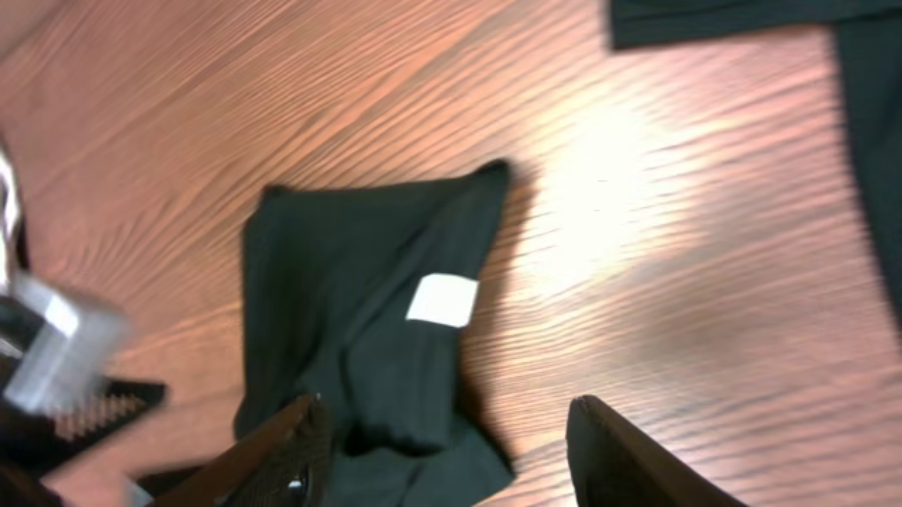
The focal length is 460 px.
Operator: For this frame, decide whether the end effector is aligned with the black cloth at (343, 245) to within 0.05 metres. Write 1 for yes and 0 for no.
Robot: 0
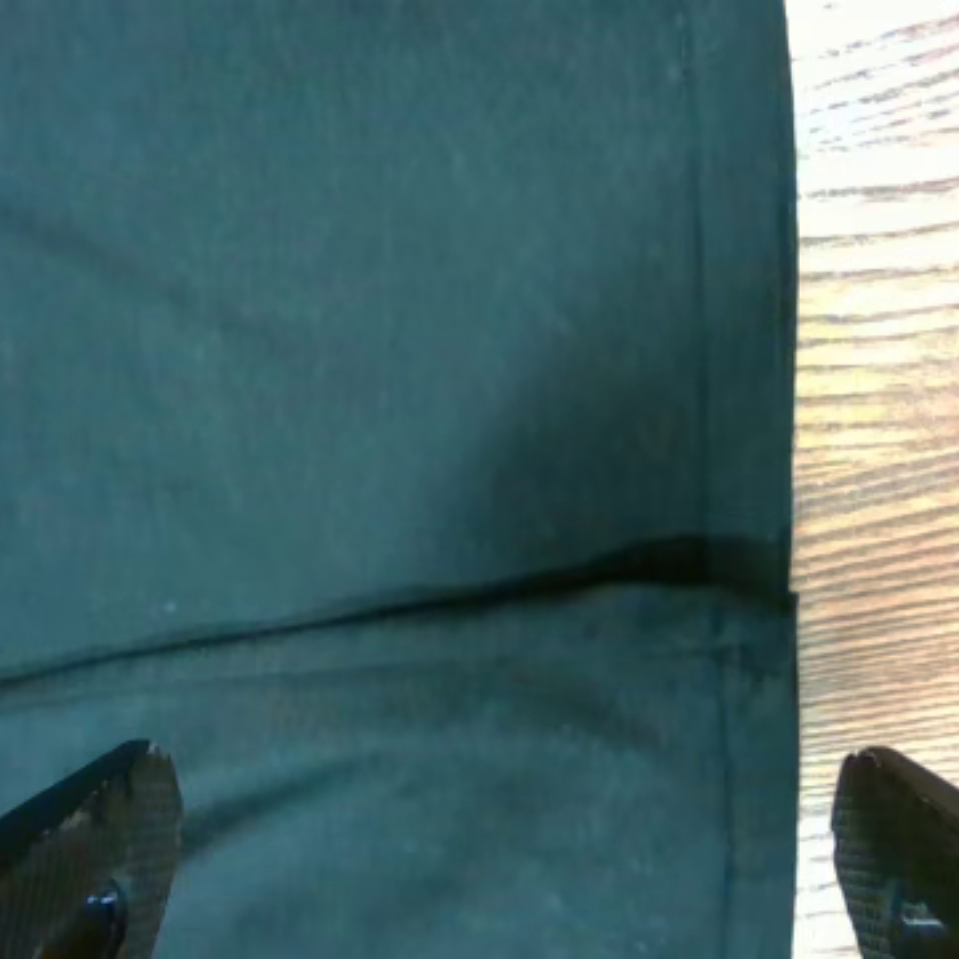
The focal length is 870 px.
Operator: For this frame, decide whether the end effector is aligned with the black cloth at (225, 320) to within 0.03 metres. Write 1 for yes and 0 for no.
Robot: 0
